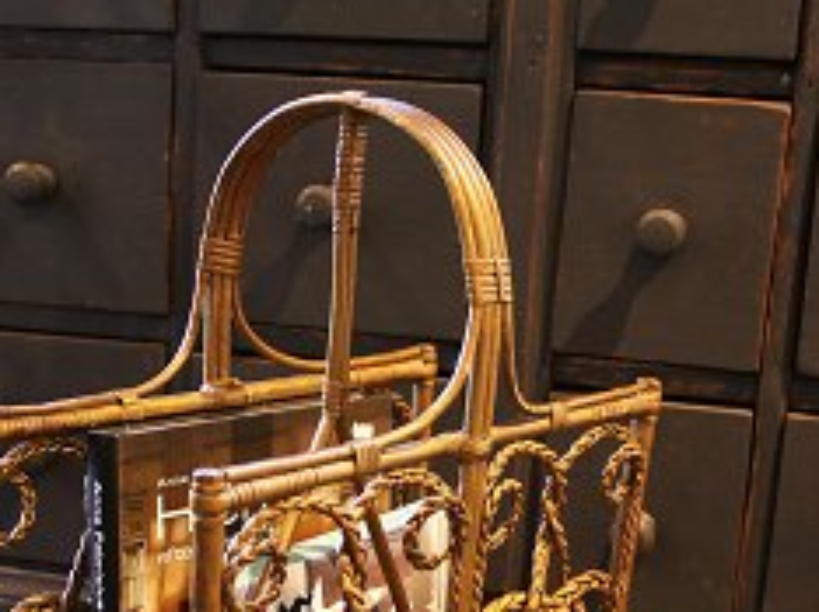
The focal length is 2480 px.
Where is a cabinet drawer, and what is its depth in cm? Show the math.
Pixel: (386, 225)
Edge pixels: (204, 78), (463, 323)
Apparent span = √((463 - 204)² + (323 - 78)²) = 357 px
True span ≈ 25.1 cm
Distance = focal length · true span / apparent span = 2480 · 25.1 / 357 = 174.4 cm
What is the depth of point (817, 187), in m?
1.636
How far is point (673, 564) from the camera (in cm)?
174.1
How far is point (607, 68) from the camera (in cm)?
167.0
